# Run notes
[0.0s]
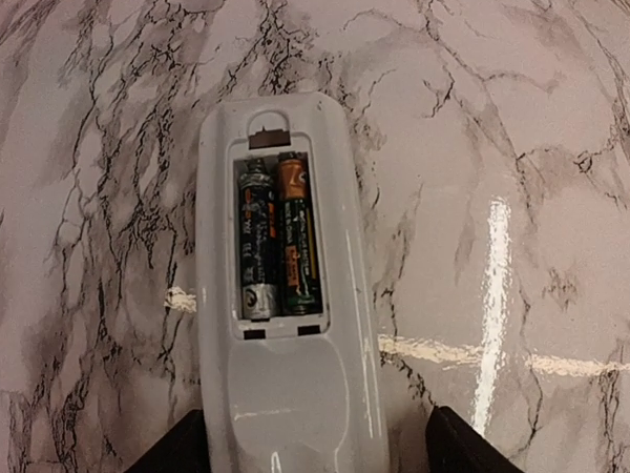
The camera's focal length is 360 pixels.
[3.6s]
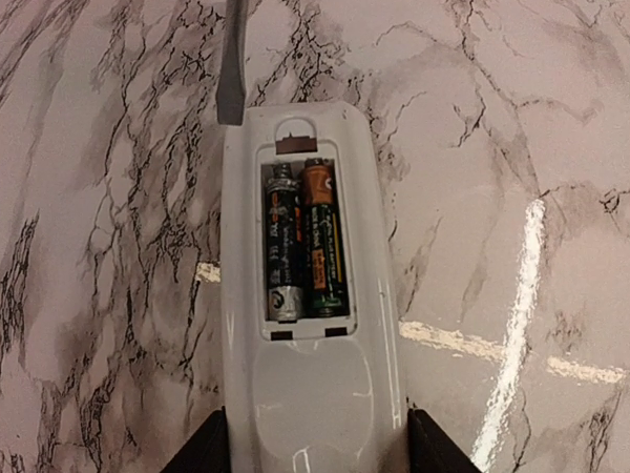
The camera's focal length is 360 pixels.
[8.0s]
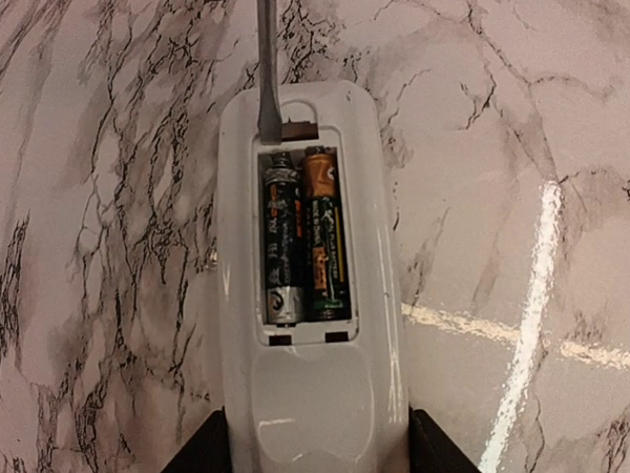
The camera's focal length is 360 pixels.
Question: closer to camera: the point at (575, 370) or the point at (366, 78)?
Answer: point at (575, 370)

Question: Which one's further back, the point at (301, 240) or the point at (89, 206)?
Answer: point at (89, 206)

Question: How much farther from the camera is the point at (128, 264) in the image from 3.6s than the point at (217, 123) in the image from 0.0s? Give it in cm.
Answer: 2.1

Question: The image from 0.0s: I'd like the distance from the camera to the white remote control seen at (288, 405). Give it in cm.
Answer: 7.6

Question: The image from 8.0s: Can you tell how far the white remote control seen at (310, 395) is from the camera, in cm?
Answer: 7.8

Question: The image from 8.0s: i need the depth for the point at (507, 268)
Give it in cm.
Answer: 10.0

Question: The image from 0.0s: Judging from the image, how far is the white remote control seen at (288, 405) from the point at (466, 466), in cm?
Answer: 4.4

